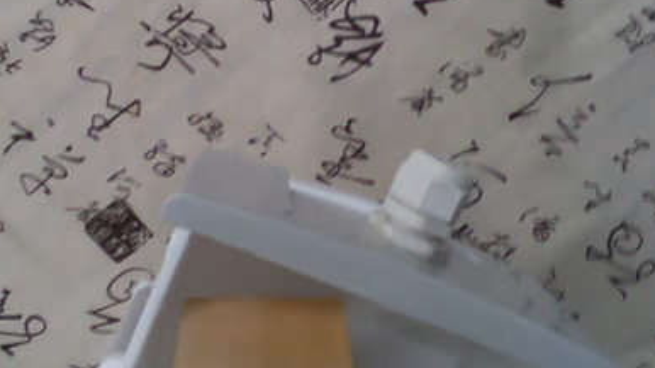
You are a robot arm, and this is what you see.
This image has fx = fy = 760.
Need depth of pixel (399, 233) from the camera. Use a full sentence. Looking through the camera, pixel (399, 233) is about 26.1 cm away.
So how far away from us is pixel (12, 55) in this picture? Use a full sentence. Pixel (12, 55) lies at roughly 39.2 cm from the camera.
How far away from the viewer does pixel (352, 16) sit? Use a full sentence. Looking through the camera, pixel (352, 16) is about 40.0 cm away.
